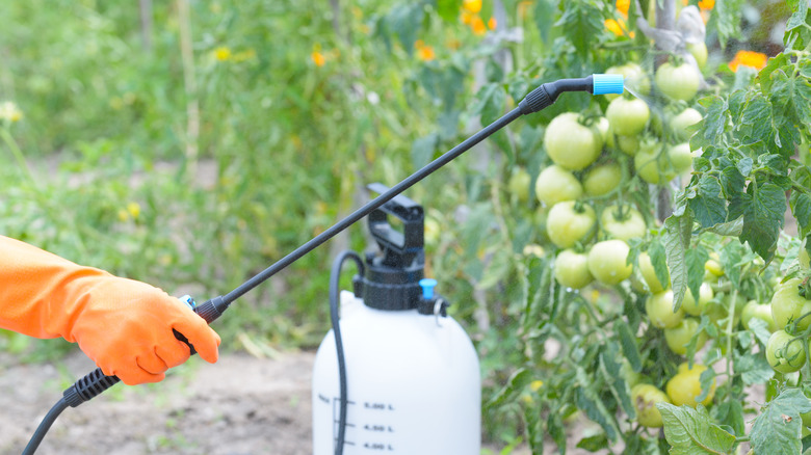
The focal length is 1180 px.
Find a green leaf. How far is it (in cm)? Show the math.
Pixel: (678, 253)
Endpoints: (677, 310), (678, 216)
Size in pixels = sqrt((678 - 677)^2 + (310 - 216)^2) = 94 px
Actual size ≈ 9.1 cm
Depth = focal length * actual size / size in pixels = 1180 * 9.1 / 94 = 114.2 cm
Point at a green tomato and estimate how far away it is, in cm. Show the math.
Pixel: (572, 142)
Endpoints: (547, 127), (596, 157)
Size in pixels = sqrt((596 - 547)^2 + (157 - 127)^2) = 57 px
Actual size ≈ 6.7 cm
Depth = focal length * actual size / size in pixels = 1180 * 6.7 / 57 = 138.7 cm
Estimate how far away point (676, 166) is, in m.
1.315
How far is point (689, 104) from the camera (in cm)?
134.8
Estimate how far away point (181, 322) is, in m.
1.211
